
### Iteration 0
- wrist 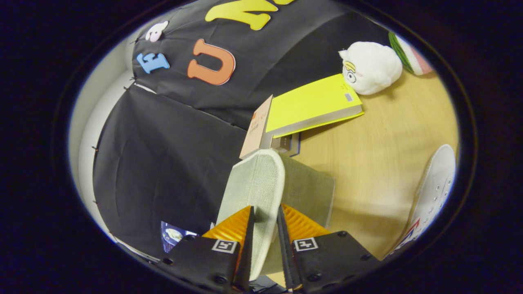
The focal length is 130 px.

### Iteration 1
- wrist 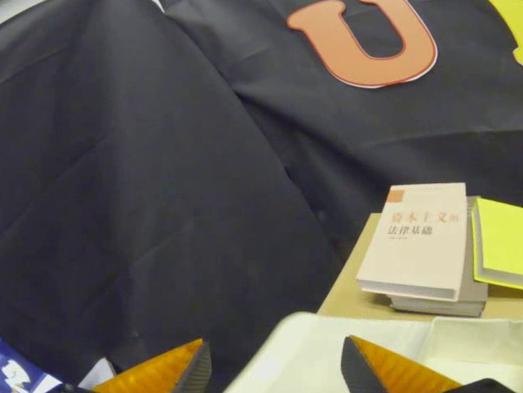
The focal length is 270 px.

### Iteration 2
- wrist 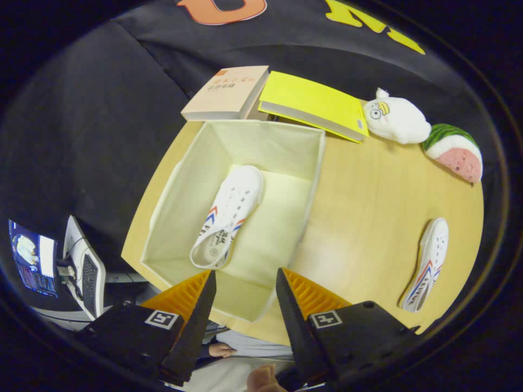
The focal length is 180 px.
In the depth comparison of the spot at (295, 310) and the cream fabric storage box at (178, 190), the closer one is the spot at (295, 310).
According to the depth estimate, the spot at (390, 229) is 292 millimetres from the camera.
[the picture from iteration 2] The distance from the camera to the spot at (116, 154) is 553 millimetres.
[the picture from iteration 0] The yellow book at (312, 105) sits 315 millimetres from the camera.
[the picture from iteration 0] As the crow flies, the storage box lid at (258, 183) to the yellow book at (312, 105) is 277 millimetres.
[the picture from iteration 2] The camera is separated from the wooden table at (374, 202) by 321 millimetres.
